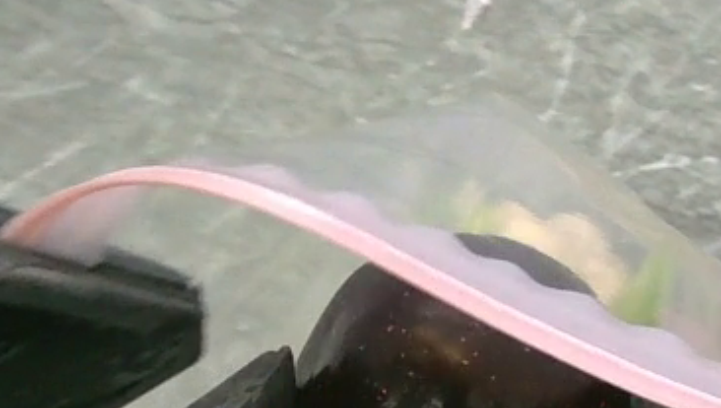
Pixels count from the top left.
1. Tell me if point <310, 85> is nearer to the camera than 84 cm. (yes/no)
Yes
2. Is distance camera to point <264, 77> smaller than 100 cm? (yes/no)
Yes
3. Give me the range from the camera to point <379, 383>. (Unit: centimeters)
13.1 cm from the camera.
4. How far is point <454, 312> to point <154, 123> in centimeters?
About 39.9 cm, straight-line.
5. Checking: how far is point <154, 123> from my camera right now in centimeters?
Close to 50.4 cm.
6. camera to point <119, 48> distance pls
(Unit: centimeters)
It's roughly 53.1 cm from the lens.
7. How far off is point <264, 77> from point <379, 383> in centimeters?
Around 39.0 cm.
